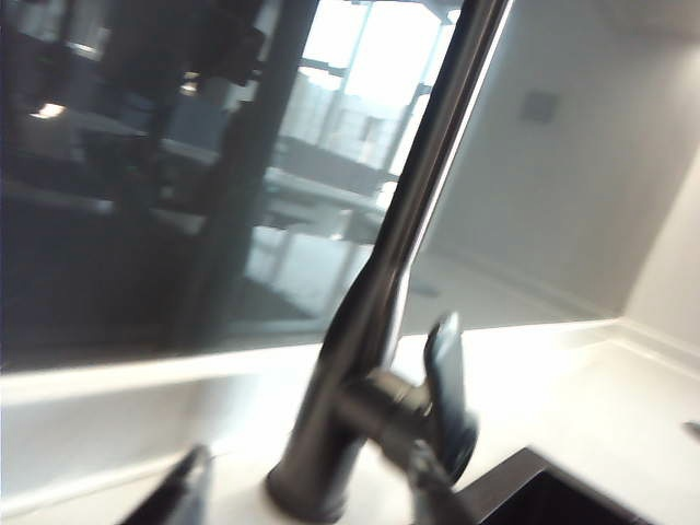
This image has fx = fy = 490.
how far between the spot at pixel x=14, y=479 and the spot at pixel x=51, y=221
I need it in centimeters. Round it. Leave out the unit.

12

how far is it the spot at pixel x=202, y=61 to the spot at pixel x=368, y=265
I need it in centimeters. Round it. Leave out the unit.

13

how far away is the spot at pixel x=368, y=265 from the camera in this shot
I need it in centimeters. Round it. Leave out the unit.

26

Not the pixel distance, the real one: how far is the spot at pixel x=364, y=171 from the spot at pixel x=189, y=261? I need it in centimeters. Round it. Leave out the unit.

14

Tell me whether the spot at pixel x=202, y=61 is closer to the camera than the spot at pixel x=189, y=261. Answer yes or no.

yes

Quick one: depth of the spot at pixel x=60, y=162? I need it in centimeters. Round it. Leave out the unit.

21

